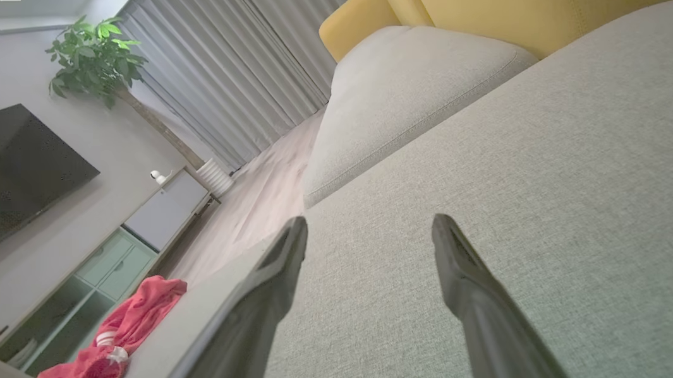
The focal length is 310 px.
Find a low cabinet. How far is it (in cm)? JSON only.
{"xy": [87, 277], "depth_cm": 181.8}
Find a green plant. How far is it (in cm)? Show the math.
Position in the image: (93, 62)
Endpoints: (57, 94), (122, 38)
Size in pixels = √((122 − 57)² + (94 − 38)²) = 86 px
Actual size ≈ 74.7 cm
Distance from the camera = focal length × actual size ÷ size in pixels = 310 × 74.7 ÷ 86 = 269.3 cm
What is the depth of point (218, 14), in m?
3.290
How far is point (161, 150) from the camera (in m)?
3.271
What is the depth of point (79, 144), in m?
2.539
